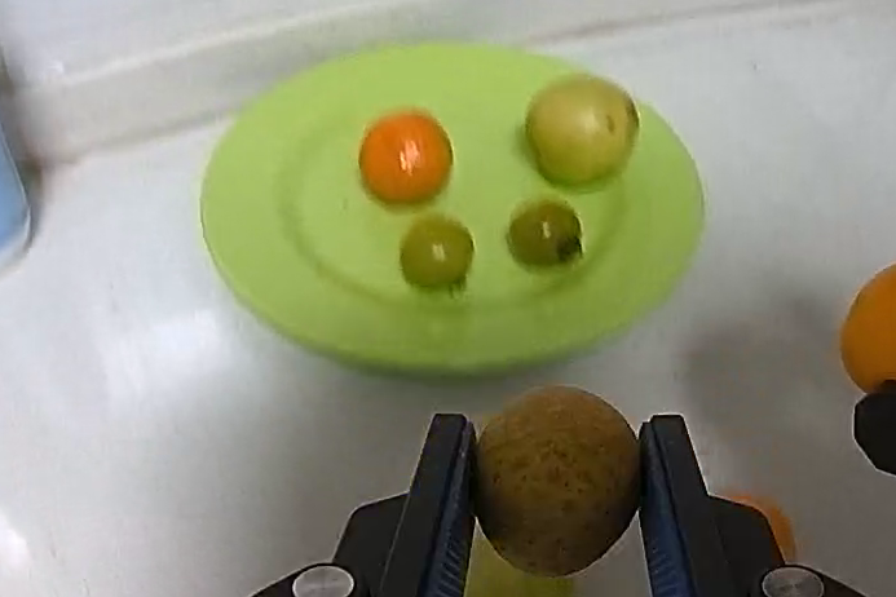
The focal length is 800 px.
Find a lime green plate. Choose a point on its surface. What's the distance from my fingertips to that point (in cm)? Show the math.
Where the fingertips would meet: at (553, 442), depth ≈ 13.1 cm
Lime green plate: at (295, 230), depth ≈ 32.4 cm
Forward = object depth - fingertip depth = 32.4 - 13.1 = 19.3 cm
Right of the fingertips ≈ -11.0 cm
Down from the fingertips ≈ -3.7 cm
Straight-line distance = √(forward² + right² + down²) = √(19.3² + (-11.0)² + (-3.7)²) = 22.5 cm
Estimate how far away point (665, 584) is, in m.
0.091
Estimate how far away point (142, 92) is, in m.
0.363
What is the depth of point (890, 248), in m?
0.367
